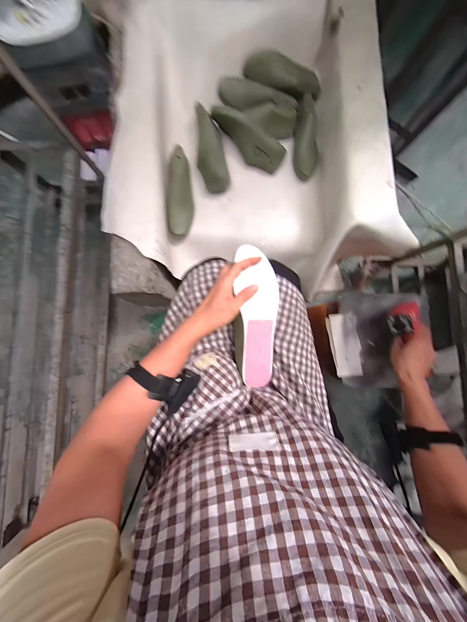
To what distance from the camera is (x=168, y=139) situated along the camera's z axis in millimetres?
687

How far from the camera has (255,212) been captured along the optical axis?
746 mm

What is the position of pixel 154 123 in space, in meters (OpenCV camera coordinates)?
(-0.225, -0.538, 0.645)

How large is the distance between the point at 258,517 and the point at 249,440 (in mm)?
80

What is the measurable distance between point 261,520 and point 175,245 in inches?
27.56

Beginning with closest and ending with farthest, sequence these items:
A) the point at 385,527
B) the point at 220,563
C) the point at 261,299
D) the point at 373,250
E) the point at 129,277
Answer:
the point at 220,563
the point at 385,527
the point at 261,299
the point at 129,277
the point at 373,250

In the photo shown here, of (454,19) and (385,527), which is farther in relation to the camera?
(454,19)

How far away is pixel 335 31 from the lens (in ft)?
2.19

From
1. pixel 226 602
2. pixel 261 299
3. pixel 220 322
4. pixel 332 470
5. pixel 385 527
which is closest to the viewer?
pixel 226 602

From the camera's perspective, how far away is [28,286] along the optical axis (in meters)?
0.83

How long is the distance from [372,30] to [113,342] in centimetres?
128.8

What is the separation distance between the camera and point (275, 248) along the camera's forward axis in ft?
2.51

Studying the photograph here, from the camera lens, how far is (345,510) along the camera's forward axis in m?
0.21

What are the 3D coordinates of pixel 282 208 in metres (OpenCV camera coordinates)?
(0.164, -0.345, 0.760)

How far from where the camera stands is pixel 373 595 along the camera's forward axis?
159mm

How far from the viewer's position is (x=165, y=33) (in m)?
0.65

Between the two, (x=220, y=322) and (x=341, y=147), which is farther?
(x=341, y=147)

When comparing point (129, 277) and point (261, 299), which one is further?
point (129, 277)

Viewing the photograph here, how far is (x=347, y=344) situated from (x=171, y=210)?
2.076 ft

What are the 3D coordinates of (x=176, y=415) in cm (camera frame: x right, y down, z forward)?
(-9.9, 18.2, 39.2)

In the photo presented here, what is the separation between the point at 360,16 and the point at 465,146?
0.82m

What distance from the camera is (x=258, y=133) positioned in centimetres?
67.2

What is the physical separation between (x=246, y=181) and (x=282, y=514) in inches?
31.96
